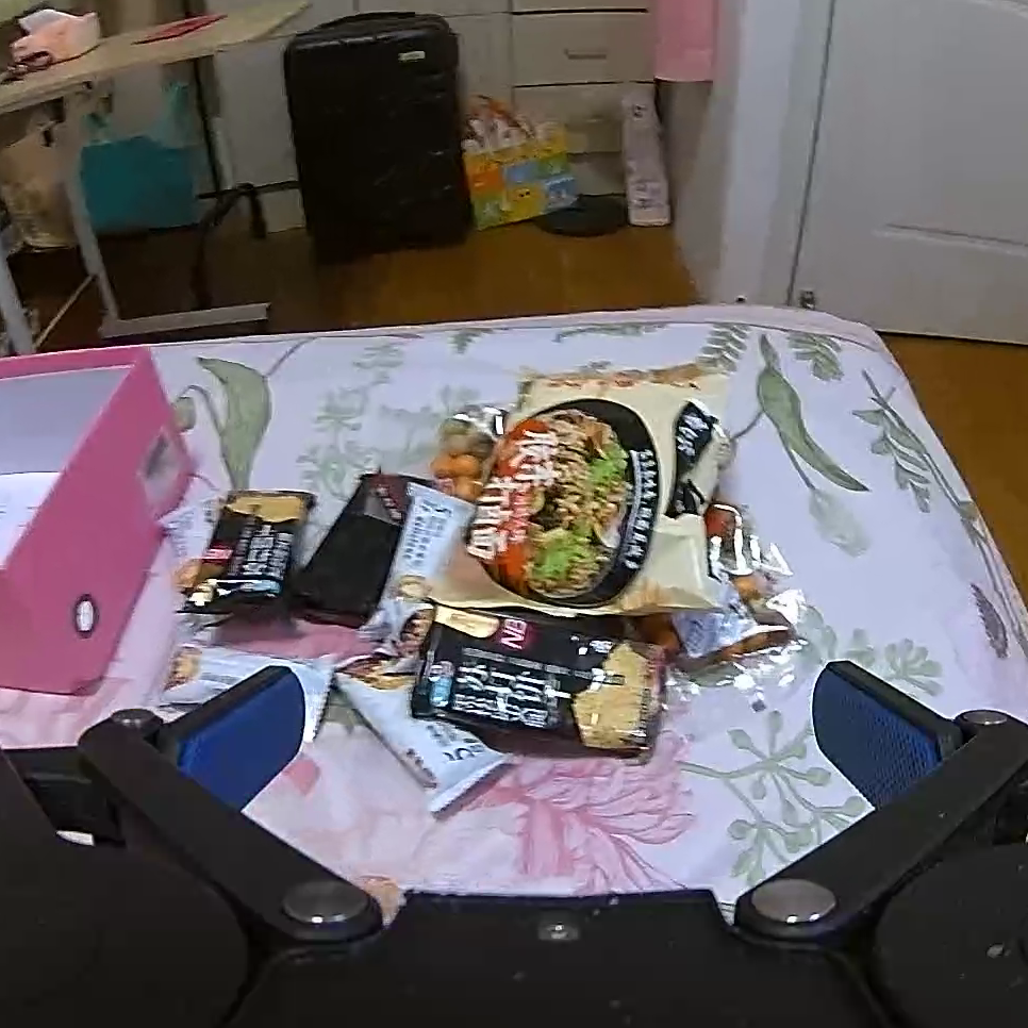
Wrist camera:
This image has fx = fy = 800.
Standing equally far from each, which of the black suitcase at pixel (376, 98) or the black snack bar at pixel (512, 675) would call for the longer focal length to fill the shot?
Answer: the black snack bar
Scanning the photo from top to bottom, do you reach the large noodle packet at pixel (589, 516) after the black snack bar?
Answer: no
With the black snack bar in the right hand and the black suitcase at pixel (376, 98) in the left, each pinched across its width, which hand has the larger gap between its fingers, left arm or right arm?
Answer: left arm
